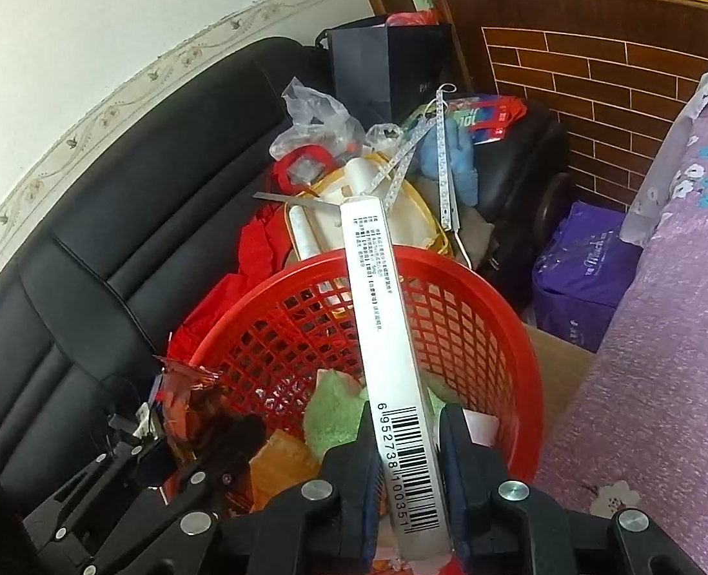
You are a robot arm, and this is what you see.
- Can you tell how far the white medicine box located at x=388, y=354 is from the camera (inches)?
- ~4.1in
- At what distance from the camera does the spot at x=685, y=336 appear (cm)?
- ~15.1cm
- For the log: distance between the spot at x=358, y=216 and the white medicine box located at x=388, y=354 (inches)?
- ~1.8in
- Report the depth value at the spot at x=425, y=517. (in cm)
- ~8.6cm
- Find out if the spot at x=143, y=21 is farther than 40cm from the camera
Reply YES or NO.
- YES
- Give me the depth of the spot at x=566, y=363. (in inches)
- ~12.3in
